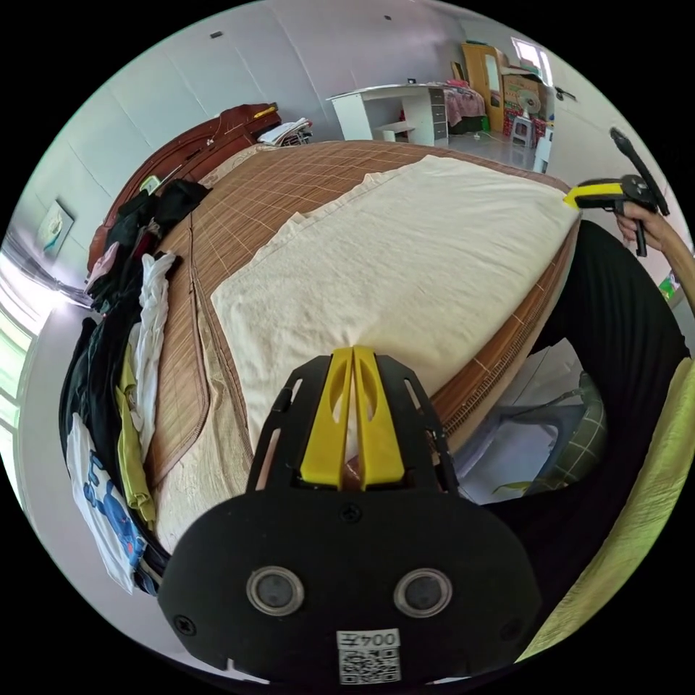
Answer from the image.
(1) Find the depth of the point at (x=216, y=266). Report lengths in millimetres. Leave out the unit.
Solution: 387
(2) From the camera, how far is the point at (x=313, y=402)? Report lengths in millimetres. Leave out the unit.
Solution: 85
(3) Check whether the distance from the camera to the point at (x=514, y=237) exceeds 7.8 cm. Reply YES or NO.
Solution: YES
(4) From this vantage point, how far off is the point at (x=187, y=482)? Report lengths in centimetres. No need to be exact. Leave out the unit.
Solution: 18
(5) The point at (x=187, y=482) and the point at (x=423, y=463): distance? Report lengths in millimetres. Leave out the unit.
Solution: 286
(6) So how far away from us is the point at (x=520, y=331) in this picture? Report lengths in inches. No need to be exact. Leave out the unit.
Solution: 6
